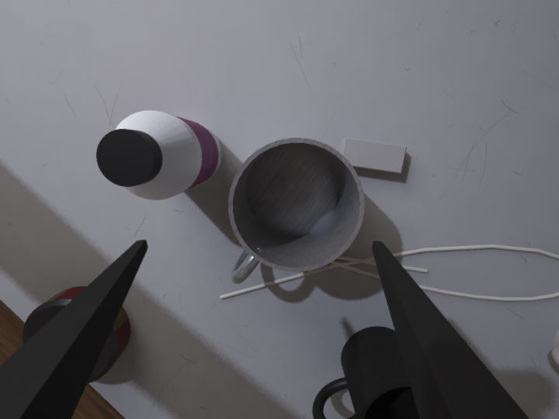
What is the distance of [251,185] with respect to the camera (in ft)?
0.99

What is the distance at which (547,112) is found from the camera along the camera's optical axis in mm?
292

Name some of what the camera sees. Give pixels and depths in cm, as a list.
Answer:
- mug [294,207]: 30.4 cm
- block [373,154]: 28.3 cm
- bottle [158,154]: 18.1 cm

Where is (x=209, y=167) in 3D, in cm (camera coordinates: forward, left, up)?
(25.5, 5.4, 3.2)

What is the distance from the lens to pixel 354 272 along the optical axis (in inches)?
12.58

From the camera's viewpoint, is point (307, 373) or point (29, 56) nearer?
point (29, 56)

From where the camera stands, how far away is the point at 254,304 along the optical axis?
1.069 feet

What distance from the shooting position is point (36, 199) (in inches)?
12.10

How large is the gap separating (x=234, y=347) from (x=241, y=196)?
6.44 inches

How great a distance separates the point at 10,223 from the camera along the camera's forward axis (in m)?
0.31

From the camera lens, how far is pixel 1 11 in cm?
27.8

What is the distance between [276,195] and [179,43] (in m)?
0.15

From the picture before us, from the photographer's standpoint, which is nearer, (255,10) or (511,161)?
(255,10)

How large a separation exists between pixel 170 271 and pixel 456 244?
0.894ft

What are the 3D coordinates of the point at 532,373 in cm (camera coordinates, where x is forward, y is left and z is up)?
(33.9, -25.6, -16.6)

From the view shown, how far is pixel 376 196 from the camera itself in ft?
1.00

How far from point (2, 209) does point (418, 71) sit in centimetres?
39.3
